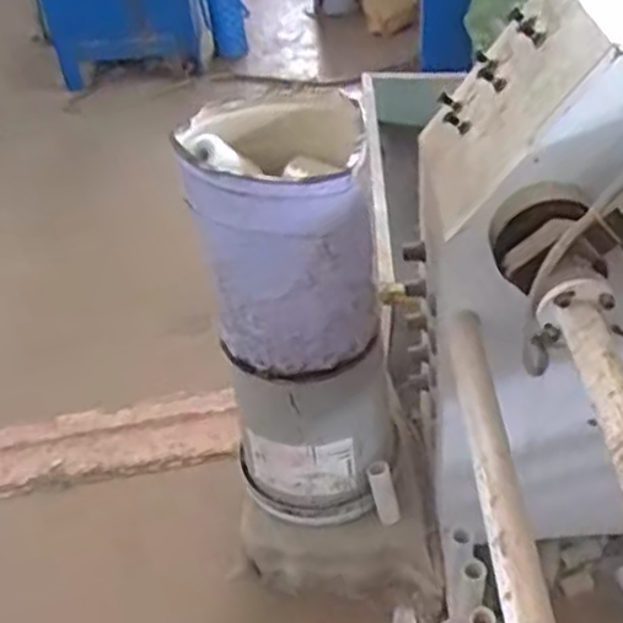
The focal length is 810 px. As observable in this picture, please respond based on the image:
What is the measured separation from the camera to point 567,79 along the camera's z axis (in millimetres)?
1022

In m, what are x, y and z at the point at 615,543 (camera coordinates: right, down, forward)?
(0.629, 0.481, 1.647)

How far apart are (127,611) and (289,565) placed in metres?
0.472

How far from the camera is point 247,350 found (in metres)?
1.308

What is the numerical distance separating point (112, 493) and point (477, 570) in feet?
3.135

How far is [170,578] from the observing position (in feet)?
6.025

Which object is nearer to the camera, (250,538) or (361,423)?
(361,423)

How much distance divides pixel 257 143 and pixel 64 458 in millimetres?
1068

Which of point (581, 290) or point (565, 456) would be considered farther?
point (565, 456)

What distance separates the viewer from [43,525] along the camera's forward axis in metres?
1.938

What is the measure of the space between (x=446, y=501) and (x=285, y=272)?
0.631 metres

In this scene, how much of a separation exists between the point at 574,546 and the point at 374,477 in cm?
49.0

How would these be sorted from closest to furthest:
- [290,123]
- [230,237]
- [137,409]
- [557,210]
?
1. [557,210]
2. [230,237]
3. [290,123]
4. [137,409]

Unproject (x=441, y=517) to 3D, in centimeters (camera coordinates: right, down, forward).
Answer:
(25.5, 40.4, 156.4)

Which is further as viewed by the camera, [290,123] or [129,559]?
[129,559]

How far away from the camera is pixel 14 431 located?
85.14 inches

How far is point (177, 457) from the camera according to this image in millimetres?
1928

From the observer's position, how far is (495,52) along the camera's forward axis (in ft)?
3.977

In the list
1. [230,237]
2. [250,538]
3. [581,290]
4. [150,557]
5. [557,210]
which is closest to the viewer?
[581,290]

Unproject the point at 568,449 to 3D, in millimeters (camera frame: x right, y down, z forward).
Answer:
(447, 240, 1389)

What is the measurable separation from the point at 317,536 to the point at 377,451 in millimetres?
256

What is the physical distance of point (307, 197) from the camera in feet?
3.606

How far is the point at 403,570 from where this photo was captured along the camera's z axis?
161.9 centimetres
